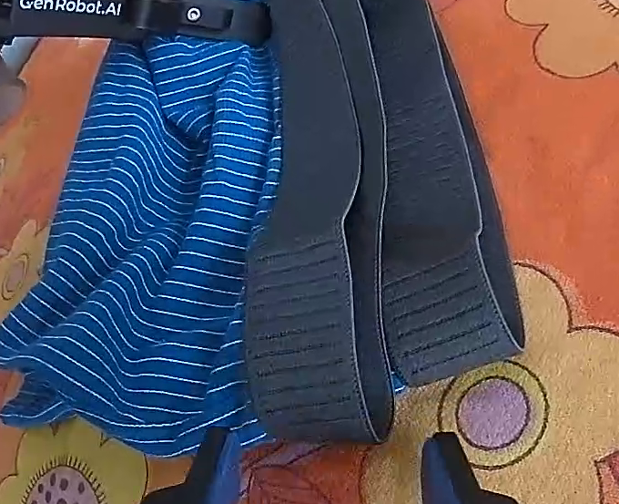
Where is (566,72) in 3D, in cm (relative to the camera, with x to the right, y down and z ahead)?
(8.1, -5.9, 16.0)

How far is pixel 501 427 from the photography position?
12.3 centimetres

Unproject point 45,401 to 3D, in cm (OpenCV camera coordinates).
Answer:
(-10.4, 5.6, 19.7)

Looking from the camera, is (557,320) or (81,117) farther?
(81,117)

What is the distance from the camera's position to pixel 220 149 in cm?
19.2

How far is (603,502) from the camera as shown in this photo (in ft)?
0.34

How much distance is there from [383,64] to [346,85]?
19 mm

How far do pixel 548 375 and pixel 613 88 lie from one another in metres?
0.09

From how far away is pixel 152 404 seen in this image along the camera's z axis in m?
0.16

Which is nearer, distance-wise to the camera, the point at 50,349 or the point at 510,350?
the point at 510,350

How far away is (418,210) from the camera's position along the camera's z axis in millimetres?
143

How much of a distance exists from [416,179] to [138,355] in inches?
3.97

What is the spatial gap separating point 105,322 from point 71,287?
1.08 inches

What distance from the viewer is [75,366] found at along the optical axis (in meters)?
0.17

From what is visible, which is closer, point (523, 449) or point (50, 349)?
point (523, 449)

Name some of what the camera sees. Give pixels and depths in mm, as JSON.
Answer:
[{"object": "waistband", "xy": [377, 183], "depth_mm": 149}]

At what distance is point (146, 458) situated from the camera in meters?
0.17

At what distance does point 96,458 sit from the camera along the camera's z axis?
184 millimetres
